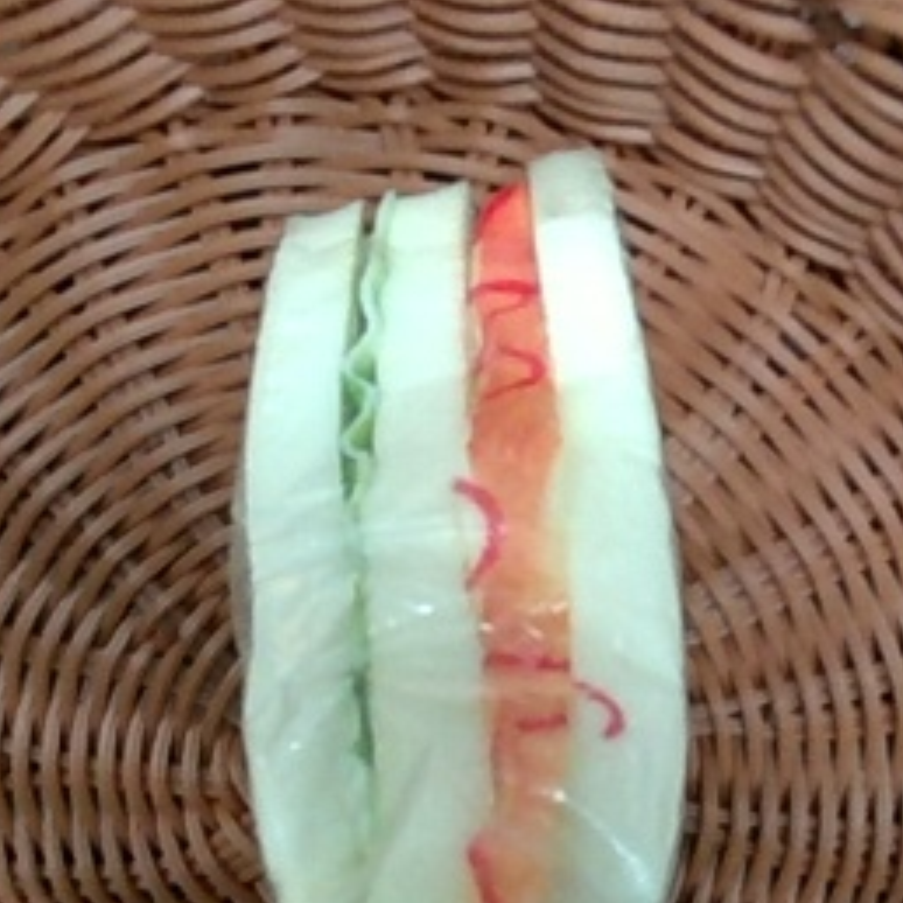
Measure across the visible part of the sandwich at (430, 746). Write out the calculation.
Actual size ≈ 4.7 cm
Edge pixels: (246, 757), (686, 731)
Size in pixels = √((686 - 246)² + (757 - 731)²) = 441 px
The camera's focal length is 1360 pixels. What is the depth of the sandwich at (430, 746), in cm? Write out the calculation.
Depth = focal length · actual size / size in pixels = 1360 · 4.7 / 441 = 14.5 cm
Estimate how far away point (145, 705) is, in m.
0.228
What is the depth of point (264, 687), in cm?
14.6
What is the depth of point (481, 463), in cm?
15.2
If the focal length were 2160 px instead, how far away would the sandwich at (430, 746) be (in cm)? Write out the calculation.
Depth = focal length · actual size / size in pixels = 2160 · 4.7 / 441 = 23.0 cm
